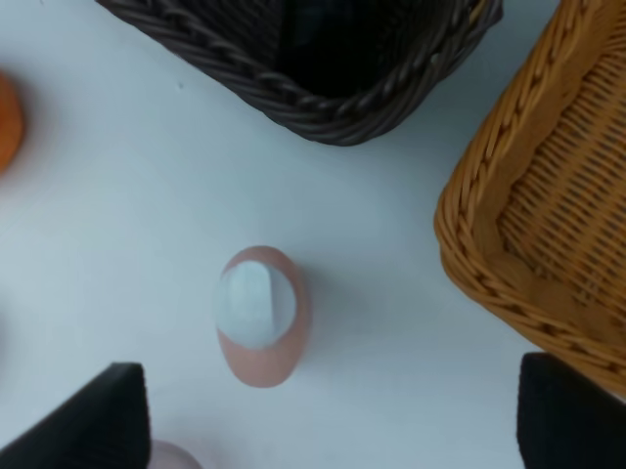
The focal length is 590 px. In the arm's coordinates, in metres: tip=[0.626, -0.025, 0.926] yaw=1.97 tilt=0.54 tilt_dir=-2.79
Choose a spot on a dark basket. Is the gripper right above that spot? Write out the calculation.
Dark basket: pixel (216, 49)
Spot straight below the gripper: (303, 352)
Gap right in the picture ≈ -0.033 m
Gap up in the picture ≈ 0.109 m
Picture right, in the arm's axes = (cos(yaw), sin(yaw)) = (cos(1.97), sin(1.97)) = (-0.389, 0.921)
Picture up, in the arm's axes = (-sin(yaw), cos(yaw)) = (-0.921, -0.389)
Move = gap right × picture right + gap up × picture up = -0.033 × (-0.389, 0.921) + 0.109 × (-0.921, -0.389) = (-0.088, -0.073) m
Target = tip + move = (0.626, -0.025) + (-0.088, -0.073) = (0.538, -0.098) m
Distance to move = √((-0.088)² + (-0.073)²) = 0.114 m
Lined up (within 0.02 m)? 0.114 ≥ 0.02, so no
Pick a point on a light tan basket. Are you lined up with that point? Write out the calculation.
Light tan basket: pixel (531, 220)
Spot straight below the gripper: (303, 352)
Gap right in the picture ≈ 0.121 m
Gap up in the picture ≈ 0.065 m
Picture right, in the arm's axes = (cos(yaw), sin(yaw)) = (cos(1.97), sin(1.97)) = (-0.389, 0.921)
Picture up, in the arm's axes = (-sin(yaw), cos(yaw)) = (-0.921, -0.389)
Move = gap right × picture right + gap up × picture up = 0.121 × (-0.389, 0.921) + 0.065 × (-0.921, -0.389) = (-0.107, 0.086) m
Target = tip + move = (0.626, -0.025) + (-0.107, 0.086) = (0.519, 0.061) m
Distance to move = √((-0.107)² + 0.086²) = 0.137 m
Lined up (within 0.02 m)? 0.137 ≥ 0.02, so no
